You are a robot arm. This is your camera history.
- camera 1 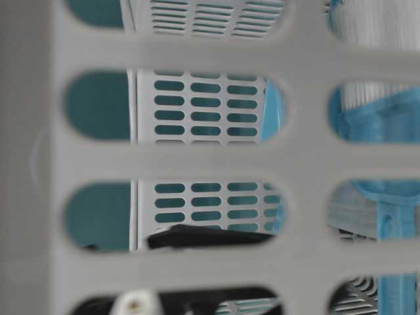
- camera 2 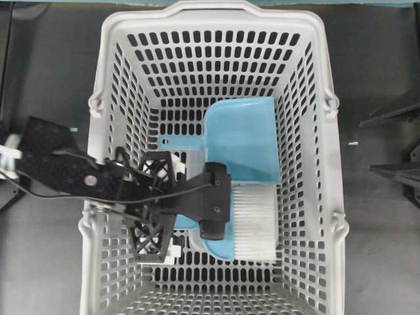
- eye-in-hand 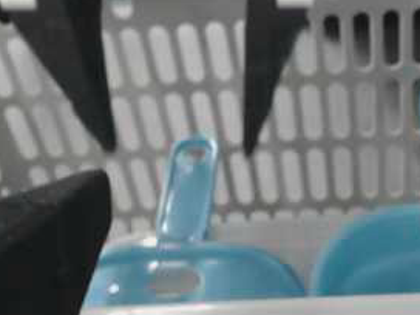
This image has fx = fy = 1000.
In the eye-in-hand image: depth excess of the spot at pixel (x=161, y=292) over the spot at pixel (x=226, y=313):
8.2 in.
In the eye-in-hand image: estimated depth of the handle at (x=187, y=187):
19.1 in.
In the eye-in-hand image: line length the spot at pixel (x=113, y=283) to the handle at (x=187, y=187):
2.5 in.
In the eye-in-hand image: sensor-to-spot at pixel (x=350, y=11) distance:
19.1 in.
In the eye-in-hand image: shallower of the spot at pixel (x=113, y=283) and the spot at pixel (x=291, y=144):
The spot at pixel (x=113, y=283).
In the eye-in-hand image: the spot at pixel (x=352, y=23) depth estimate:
19.5 in.
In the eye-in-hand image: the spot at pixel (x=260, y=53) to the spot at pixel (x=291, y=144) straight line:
7.5 in.
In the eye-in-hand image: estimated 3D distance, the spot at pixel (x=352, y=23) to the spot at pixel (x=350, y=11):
0.4 in.
